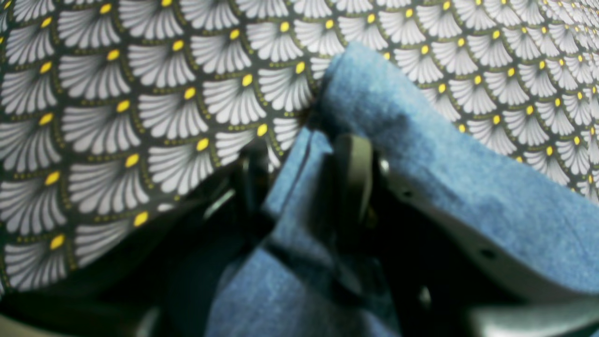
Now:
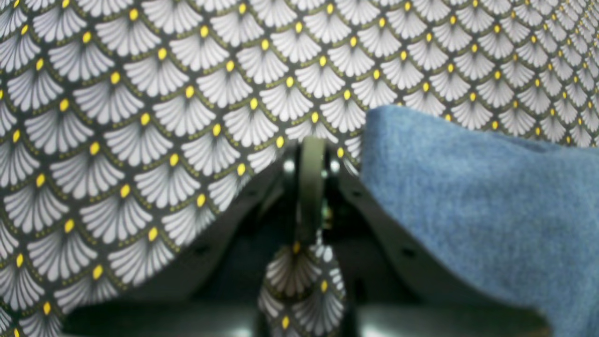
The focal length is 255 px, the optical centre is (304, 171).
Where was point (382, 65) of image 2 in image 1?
out of view
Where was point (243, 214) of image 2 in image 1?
on the gripper
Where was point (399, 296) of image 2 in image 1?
on the gripper
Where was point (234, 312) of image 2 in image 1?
on the gripper
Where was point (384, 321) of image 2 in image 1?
on the gripper
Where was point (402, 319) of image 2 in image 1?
on the gripper
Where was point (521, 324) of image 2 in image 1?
on the gripper
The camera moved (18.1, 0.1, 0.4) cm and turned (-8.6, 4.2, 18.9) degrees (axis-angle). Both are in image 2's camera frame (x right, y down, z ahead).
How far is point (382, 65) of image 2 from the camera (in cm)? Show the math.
In image 1: out of view, so can't triangulate
Depth ~ 17.6 cm
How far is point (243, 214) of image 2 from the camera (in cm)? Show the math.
In image 1: it moves with the camera, so can't triangulate
Depth ~ 7.6 cm
